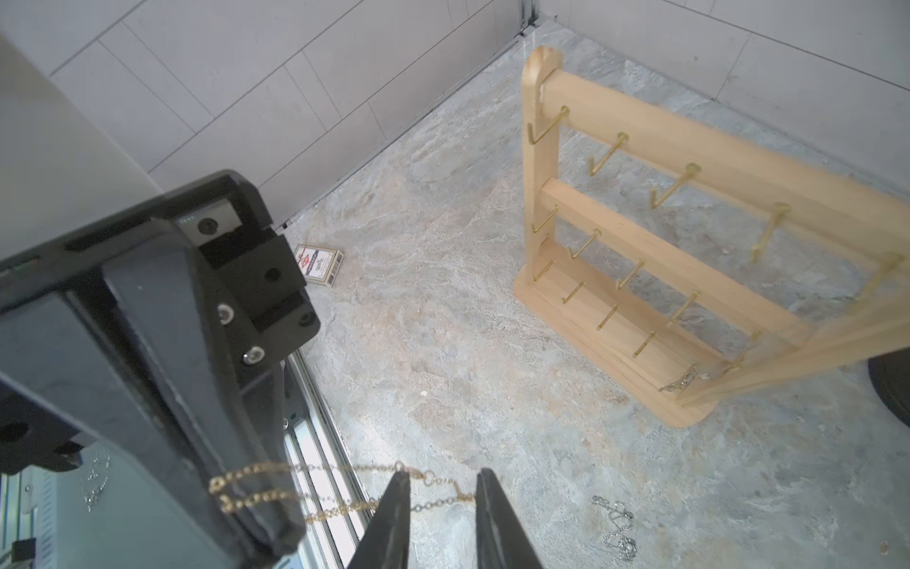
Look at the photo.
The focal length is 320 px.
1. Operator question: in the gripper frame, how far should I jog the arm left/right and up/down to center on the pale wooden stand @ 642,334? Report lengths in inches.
Right by 7.8in; down by 3.2in.
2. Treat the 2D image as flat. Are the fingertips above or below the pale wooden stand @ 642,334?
Below.
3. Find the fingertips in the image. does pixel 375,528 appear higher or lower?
Lower.
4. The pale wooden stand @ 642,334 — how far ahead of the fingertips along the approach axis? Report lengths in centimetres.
Roughly 20.9cm.
